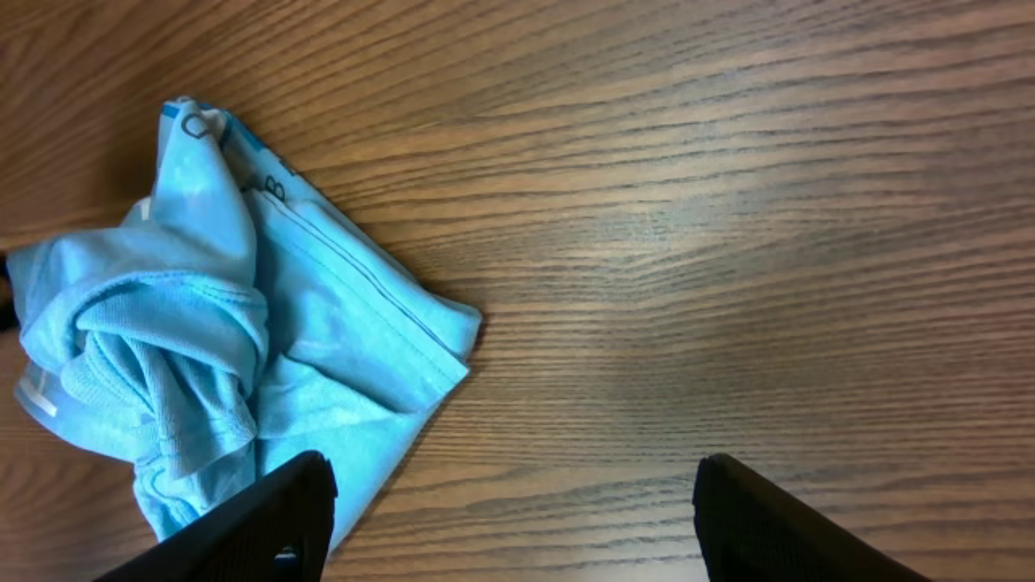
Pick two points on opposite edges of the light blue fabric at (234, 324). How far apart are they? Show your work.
Real size ~ 15.5 cm
Edges: (126, 459), (331, 205)
Size in the image = sqrt((331 - 126)**2 + (459 - 205)**2) = 326 px
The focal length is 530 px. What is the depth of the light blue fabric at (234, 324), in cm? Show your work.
Depth = focal length * real size / size in the image = 530 * 15.5 / 326 = 25.2 cm
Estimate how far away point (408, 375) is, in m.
0.237
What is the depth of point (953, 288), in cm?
18.4
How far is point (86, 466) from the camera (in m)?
0.349
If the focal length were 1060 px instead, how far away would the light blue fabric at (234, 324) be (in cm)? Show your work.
Depth = focal length * real size / size in the image = 1060 * 15.5 / 326 = 50.4 cm
